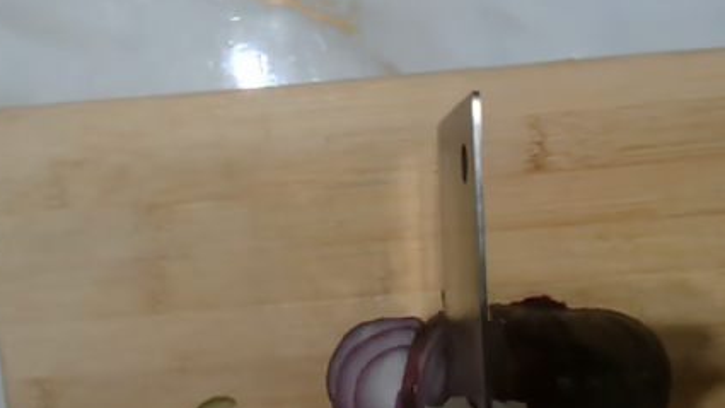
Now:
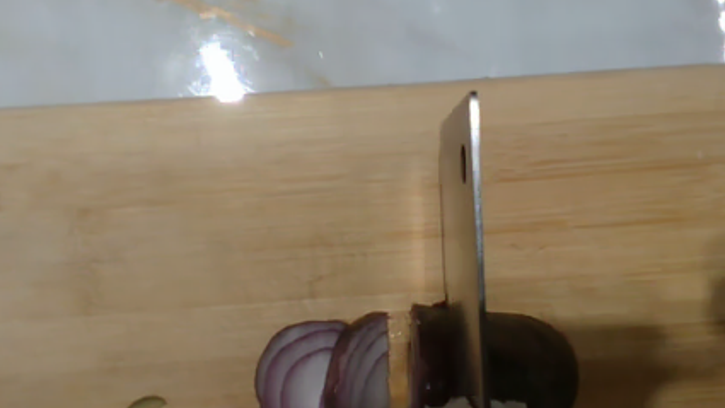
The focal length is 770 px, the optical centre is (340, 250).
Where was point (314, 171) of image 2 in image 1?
[386, 161]
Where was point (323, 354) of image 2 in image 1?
[399, 352]
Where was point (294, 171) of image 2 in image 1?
[365, 162]
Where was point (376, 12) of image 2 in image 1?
out of view
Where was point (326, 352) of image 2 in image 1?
[402, 350]
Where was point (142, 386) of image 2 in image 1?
[211, 386]
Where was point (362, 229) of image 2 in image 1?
[437, 221]
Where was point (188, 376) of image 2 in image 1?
[258, 376]
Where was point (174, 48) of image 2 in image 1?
[236, 38]
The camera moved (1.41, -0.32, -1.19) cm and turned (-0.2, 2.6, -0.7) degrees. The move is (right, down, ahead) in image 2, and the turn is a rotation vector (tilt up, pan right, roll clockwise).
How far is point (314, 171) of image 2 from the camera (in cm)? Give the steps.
In image 1: (386, 161)
Lens distortion: small
Without the rotation = (386, 161) rotated by (0.2, -2.6, 0.7) degrees = (352, 159)
Parallax in x = 352 - 314 = 38 px
Pixels from centre = 352 - 340 = 12 px
Depth = (focal length * move right - pixels from centre * move ahead) / parallax = (770 * 1.41 - 12 * (-1.19)) / 38 = (1085.7 - (-14.28)) / 38 = 1099.98 / 38 = 28.9 cm
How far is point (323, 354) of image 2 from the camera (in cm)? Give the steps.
In image 1: (399, 352)
Lens distortion: small
Without the rotation = (399, 352) rotated by (0.2, -2.6, 0.7) degrees = (363, 350)
Parallax in x = 363 - 323 = 40 px
Pixels from centre = 363 - 340 = 23 px
Depth = (focal length * move right - pixels from centre * move ahead) / parallax = (770 * 1.41 - 23 * (-1.19)) / 40 = (1085.7 - (-27.37)) / 40 = 1113.07 / 40 = 27.8 cm
